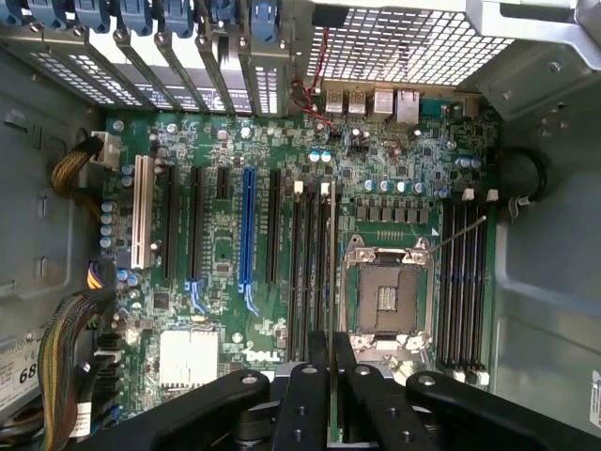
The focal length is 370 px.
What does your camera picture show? It shows the inside of an open computer case with a green motherboard, seen from above with a black gripper at the bottom edge.
closest to cam between the spot at (556, 59) and the spot at (531, 275)? spot at (556, 59)
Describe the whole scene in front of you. I'm looking into an open metal computer case with a green motherboard inside. The board has a CPU socket, rows of black memory slots, several expansion slots including a blue one and a white one, and a pale heatsink. Bundled cables run along the left side, and black gripper parts reach in from the bottom edge.
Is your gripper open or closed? My gripper looks closed or nearly closed.
